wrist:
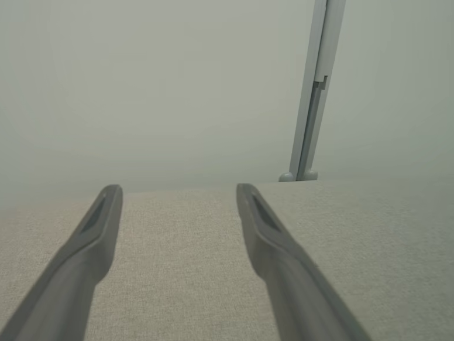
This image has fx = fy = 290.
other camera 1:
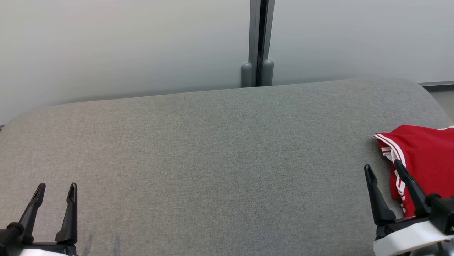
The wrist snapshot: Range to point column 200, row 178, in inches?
31.0 in
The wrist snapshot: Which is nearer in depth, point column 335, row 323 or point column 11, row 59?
point column 335, row 323
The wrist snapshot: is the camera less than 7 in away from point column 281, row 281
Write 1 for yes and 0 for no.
1
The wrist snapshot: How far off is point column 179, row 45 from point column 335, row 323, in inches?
26.4 in
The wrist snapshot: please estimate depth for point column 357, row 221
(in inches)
16.3 in
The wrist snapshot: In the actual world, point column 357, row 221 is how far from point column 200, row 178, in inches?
17.8 in
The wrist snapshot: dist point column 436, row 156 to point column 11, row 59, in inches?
47.0 in
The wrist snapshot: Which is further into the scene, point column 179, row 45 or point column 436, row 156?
point column 436, row 156
